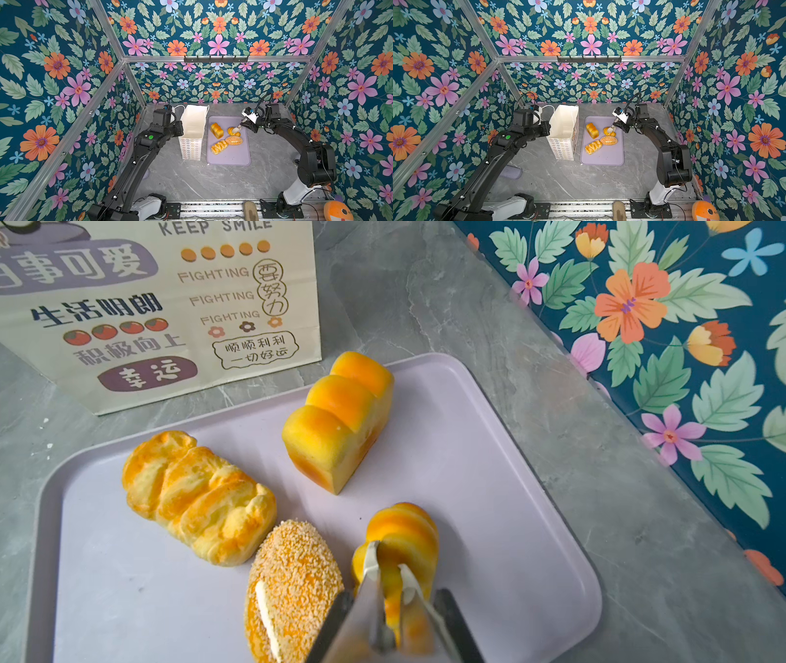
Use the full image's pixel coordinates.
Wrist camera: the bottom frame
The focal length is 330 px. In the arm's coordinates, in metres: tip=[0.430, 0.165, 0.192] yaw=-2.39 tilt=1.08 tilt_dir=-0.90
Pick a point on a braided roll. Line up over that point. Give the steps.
Braided roll: at (199, 495)
Going straight down, the gripper lands at: (385, 609)
Error right in the image ≈ -0.113 m
Error up in the image ≈ 0.080 m
Image right, in the arm's axes = (cos(yaw), sin(yaw)) = (cos(-2.39), sin(-2.39)) = (-0.731, -0.683)
Image up, in the arm's axes = (-sin(yaw), cos(yaw)) = (0.683, -0.731)
Move = error right * image right + error up * image up = -0.113 * (-0.731, -0.683) + 0.080 * (0.683, -0.731) = (0.137, 0.019) m
New position = tip + move = (0.430, 0.165) + (0.137, 0.019) = (0.567, 0.184) m
Length of the move = sqrt(0.137^2 + 0.019^2) = 0.138 m
Already lined up (within 0.02 m)? 0.138 >= 0.02, so no
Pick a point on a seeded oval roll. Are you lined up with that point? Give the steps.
Seeded oval roll: at (292, 591)
Going straight down, the gripper lands at: (385, 609)
Error right in the image ≈ -0.038 m
Error up in the image ≈ 0.022 m
Image right, in the arm's axes = (cos(yaw), sin(yaw)) = (cos(-2.39), sin(-2.39)) = (-0.731, -0.683)
Image up, in the arm's axes = (-sin(yaw), cos(yaw)) = (0.683, -0.731)
Move = error right * image right + error up * image up = -0.038 * (-0.731, -0.683) + 0.022 * (0.683, -0.731) = (0.043, 0.010) m
New position = tip + move = (0.430, 0.165) + (0.043, 0.010) = (0.473, 0.175) m
Length of the move = sqrt(0.043^2 + 0.010^2) = 0.044 m
Lined up (within 0.02 m)? 0.044 >= 0.02, so no
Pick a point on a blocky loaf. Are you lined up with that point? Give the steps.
Blocky loaf: at (339, 420)
Going straight down, the gripper lands at: (385, 609)
Error right in the image ≈ -0.020 m
Error up in the image ≈ 0.128 m
Image right, in the arm's axes = (cos(yaw), sin(yaw)) = (cos(-2.39), sin(-2.39)) = (-0.731, -0.683)
Image up, in the arm's axes = (-sin(yaw), cos(yaw)) = (0.683, -0.731)
Move = error right * image right + error up * image up = -0.020 * (-0.731, -0.683) + 0.128 * (0.683, -0.731) = (0.102, -0.080) m
New position = tip + move = (0.430, 0.165) + (0.102, -0.080) = (0.532, 0.085) m
Length of the move = sqrt(0.102^2 + (-0.080)^2) = 0.130 m
Lined up (within 0.02 m)? 0.130 >= 0.02, so no
